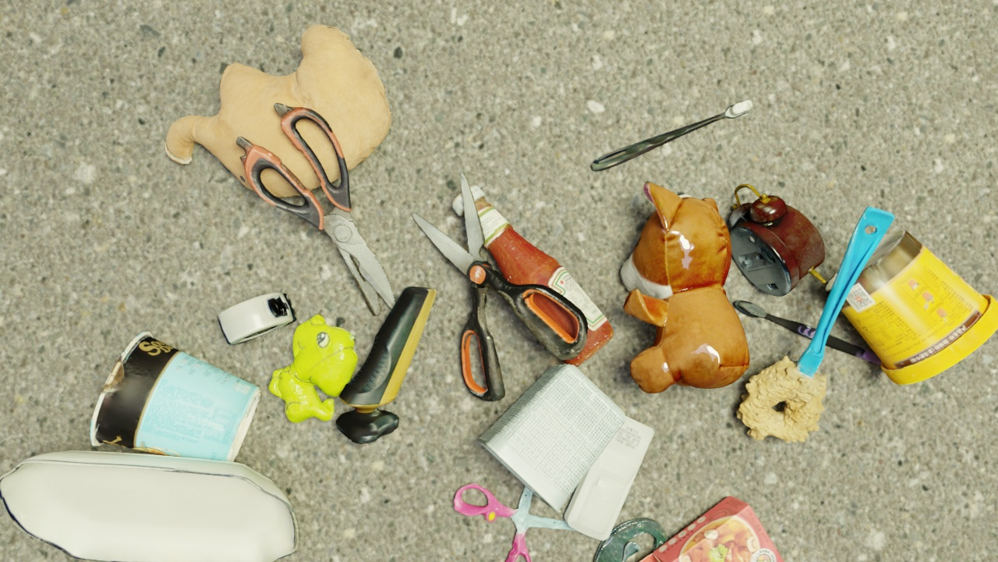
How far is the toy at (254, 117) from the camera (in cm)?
69.8
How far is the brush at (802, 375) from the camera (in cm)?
68.7
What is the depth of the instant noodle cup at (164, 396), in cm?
67.3
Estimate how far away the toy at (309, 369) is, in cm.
71.2
